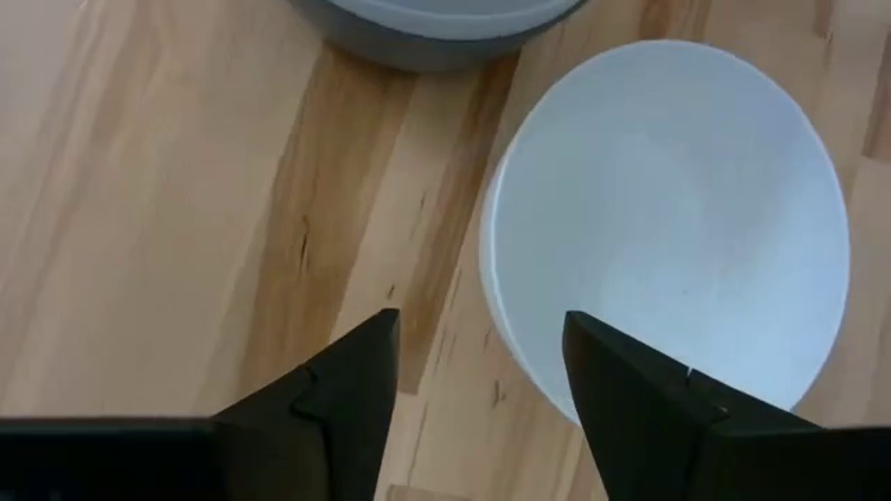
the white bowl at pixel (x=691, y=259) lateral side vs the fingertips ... Right.
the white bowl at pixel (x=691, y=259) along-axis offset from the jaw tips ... 3.8 in.
